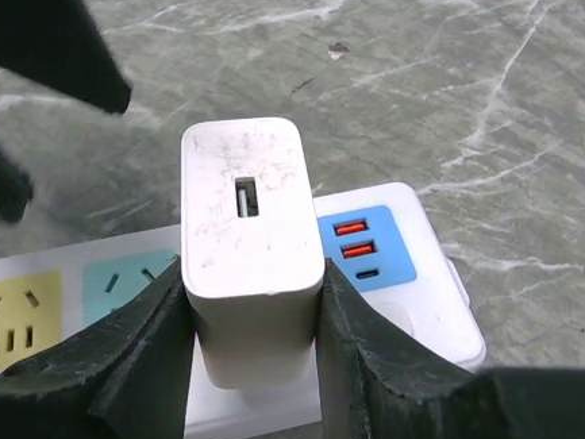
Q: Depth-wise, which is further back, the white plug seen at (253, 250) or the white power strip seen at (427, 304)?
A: white power strip
